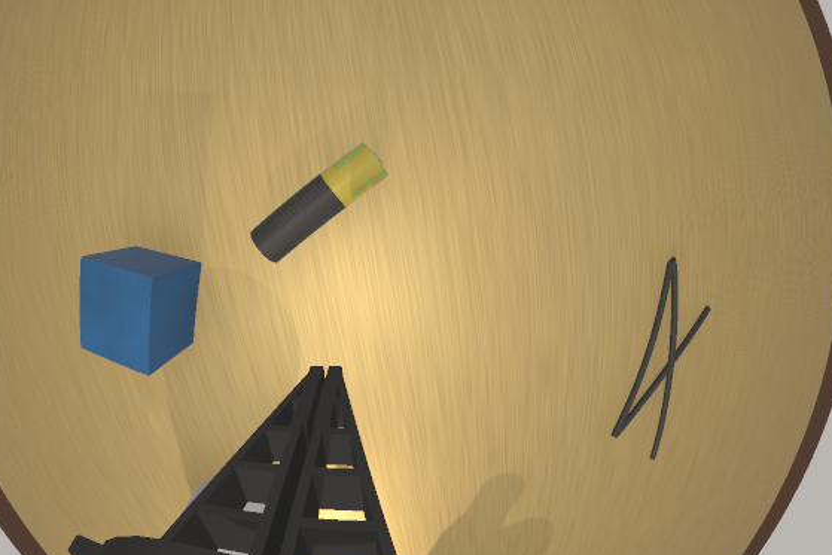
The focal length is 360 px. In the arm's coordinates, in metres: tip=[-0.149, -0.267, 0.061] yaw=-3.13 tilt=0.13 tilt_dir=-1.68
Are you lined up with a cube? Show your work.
Cube: pixel (137, 305)
Where the gripper would land: (342, 333)
Gap right in the image: about -0.091 m
Gap up in the image: about 0.029 m
Image right, in the arm's axes = (cos(yaw), sin(yaw)) = (cos(-3.13), sin(-3.13)) = (-1.000, -0.012)
Image up, in the arm's axes = (-sin(yaw), cos(yaw)) = (0.012, -1.000)
Move = gap right * image right + gap up * image up = -0.091 * (-1.000, -0.012) + 0.029 * (0.012, -1.000) = (0.091, -0.028) m
Goal = tip + move = (-0.149, -0.267) + (0.091, -0.028) = (-0.058, -0.295) m
Distance to move = sqrt(0.091^2 + (-0.028)^2) = 0.095 m
Lined up (within 0.02 m)? 0.095 >= 0.02, so no
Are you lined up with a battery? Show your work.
Battery: pixel (317, 203)
Where the gripper would land: (342, 333)
Gap right in the image: about -0.007 m
Gap up in the image: about 0.069 m
Image right, in the arm's axes = (cos(yaw), sin(yaw)) = (cos(-3.13), sin(-3.13)) = (-1.000, -0.012)
Image up, in the arm's axes = (-sin(yaw), cos(yaw)) = (0.012, -1.000)
Move = gap right * image right + gap up * image up = -0.007 * (-1.000, -0.012) + 0.069 * (0.012, -1.000) = (0.008, -0.069) m
Goal = tip + move = (-0.149, -0.267) + (0.008, -0.069) = (-0.141, -0.336) m
Distance to move = sqrt(0.008^2 + (-0.069)^2) = 0.069 m
Lined up (within 0.02 m)? 0.069 >= 0.02, so no
